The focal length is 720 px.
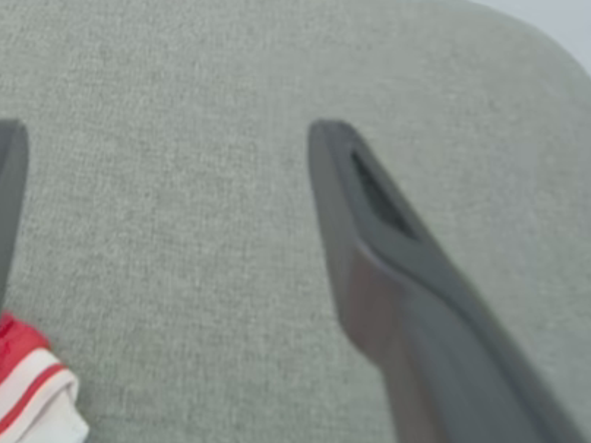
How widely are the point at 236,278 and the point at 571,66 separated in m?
0.25

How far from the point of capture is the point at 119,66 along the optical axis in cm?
29.7

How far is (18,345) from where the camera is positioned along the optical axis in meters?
0.21

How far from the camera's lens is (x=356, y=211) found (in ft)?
0.30

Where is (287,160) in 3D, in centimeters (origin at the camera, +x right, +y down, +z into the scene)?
(-0.3, -2.5, 29.5)

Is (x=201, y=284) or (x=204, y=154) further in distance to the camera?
(x=204, y=154)

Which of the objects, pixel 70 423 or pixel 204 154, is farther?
pixel 204 154

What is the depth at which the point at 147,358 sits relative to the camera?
0.23 m

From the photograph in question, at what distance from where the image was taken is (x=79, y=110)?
27.5 cm

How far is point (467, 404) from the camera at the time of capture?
75mm

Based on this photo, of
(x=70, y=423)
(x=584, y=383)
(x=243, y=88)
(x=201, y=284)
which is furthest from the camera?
(x=243, y=88)

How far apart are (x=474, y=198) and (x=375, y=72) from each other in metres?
0.07

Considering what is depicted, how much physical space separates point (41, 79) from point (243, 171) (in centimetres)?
9.2

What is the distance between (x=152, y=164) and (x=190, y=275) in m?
0.05

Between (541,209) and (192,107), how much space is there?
15.2 centimetres

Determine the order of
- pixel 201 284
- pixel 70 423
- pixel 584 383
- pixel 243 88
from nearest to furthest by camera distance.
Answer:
1. pixel 70 423
2. pixel 201 284
3. pixel 584 383
4. pixel 243 88

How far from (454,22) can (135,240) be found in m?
0.23

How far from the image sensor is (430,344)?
8.0cm

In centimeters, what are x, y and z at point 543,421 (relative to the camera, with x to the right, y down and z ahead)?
(2.2, 1.7, 7.2)

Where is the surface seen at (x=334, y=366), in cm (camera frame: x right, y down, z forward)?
(1.2, 4.6, 25.1)

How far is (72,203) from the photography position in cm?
25.1

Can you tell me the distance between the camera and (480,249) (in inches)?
11.78
